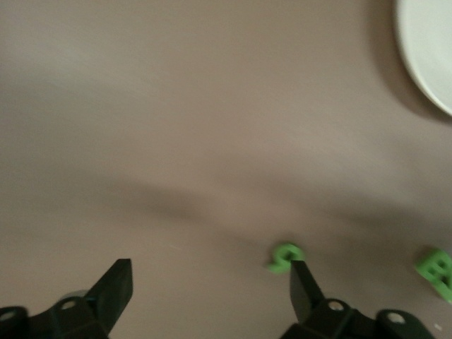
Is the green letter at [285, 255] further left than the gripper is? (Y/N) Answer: N.
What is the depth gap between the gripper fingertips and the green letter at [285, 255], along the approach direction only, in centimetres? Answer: Around 9.5 cm.
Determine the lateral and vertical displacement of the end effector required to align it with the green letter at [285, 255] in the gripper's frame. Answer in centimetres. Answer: Right by 6.5 cm, down by 2.5 cm.
